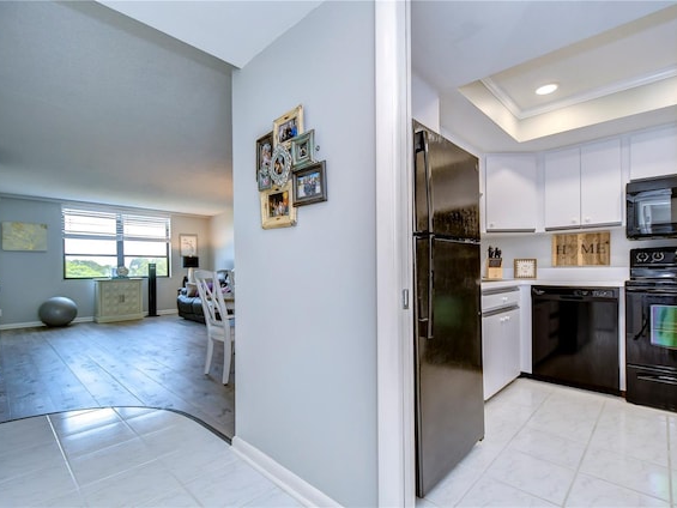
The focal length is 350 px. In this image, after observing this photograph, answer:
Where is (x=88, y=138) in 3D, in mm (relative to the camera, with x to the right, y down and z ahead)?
(-2594, -1202, 3678)

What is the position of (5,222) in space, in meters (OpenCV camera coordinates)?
(-5.78, -0.55, 6.21)

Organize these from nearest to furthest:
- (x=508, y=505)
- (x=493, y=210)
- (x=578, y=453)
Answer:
(x=508, y=505) → (x=578, y=453) → (x=493, y=210)

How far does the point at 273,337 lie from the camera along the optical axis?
182cm

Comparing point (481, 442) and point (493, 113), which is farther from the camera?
point (493, 113)

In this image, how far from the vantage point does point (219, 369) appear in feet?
11.9

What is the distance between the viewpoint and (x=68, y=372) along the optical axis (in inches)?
142

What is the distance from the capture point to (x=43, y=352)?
4.45m

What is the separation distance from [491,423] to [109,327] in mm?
6369

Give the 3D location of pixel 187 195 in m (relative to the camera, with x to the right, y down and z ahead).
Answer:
(-2.74, -1.06, 6.41)

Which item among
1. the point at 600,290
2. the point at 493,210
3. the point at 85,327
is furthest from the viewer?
the point at 85,327

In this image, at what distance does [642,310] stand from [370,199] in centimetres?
253

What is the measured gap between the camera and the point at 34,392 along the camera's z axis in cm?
309

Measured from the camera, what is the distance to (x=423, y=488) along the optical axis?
61.3 inches

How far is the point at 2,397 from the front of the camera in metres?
2.98

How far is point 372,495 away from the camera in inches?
53.8

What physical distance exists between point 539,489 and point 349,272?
1.42 metres

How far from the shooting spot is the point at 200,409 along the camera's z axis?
104 inches

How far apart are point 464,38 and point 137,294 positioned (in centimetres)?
759

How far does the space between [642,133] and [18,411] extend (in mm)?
5409

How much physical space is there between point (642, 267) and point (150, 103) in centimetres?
430

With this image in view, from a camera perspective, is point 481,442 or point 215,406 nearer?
point 481,442

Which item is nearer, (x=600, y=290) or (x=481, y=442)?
(x=481, y=442)
